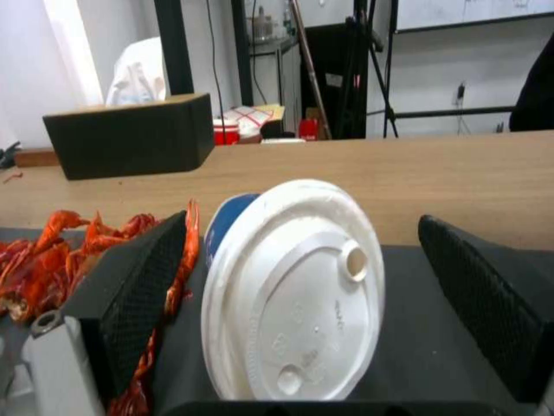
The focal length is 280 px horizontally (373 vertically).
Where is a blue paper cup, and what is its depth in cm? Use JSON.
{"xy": [292, 294], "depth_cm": 12.1}
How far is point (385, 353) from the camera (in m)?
0.167
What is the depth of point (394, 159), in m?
0.386
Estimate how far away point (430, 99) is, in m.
2.247
